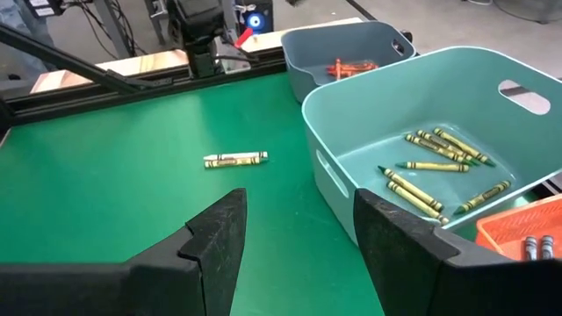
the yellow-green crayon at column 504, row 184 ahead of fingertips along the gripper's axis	0.221 m
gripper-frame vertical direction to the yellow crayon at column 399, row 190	down
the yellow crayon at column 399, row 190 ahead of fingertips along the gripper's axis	0.221 m
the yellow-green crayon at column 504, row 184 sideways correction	right 0.269 m
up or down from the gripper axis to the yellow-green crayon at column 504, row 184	down
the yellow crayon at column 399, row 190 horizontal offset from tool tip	right 0.138 m
